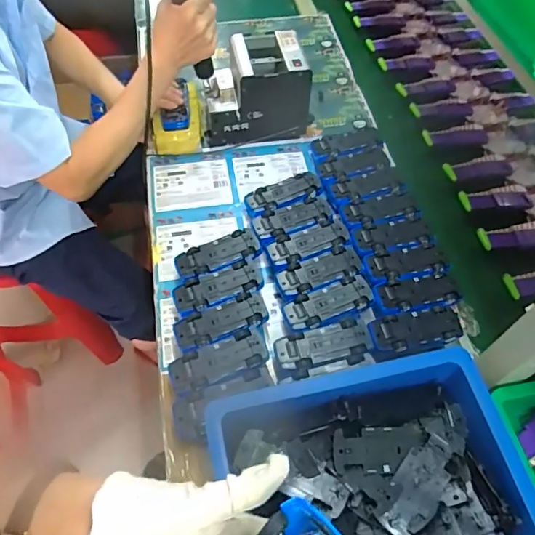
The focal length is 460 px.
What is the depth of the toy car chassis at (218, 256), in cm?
71.1
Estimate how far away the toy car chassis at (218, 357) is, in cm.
61.8
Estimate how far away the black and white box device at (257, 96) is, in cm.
85.3
